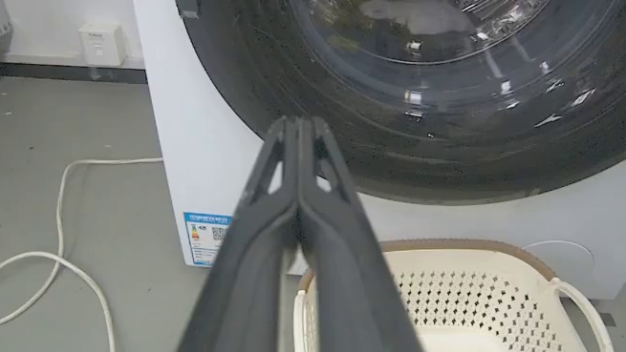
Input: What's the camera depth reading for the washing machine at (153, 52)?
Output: ~18.7 inches.
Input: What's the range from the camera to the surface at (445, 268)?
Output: ~24.0 inches.
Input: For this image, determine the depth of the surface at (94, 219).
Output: ~32.3 inches.
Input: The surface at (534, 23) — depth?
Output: ~17.8 inches.
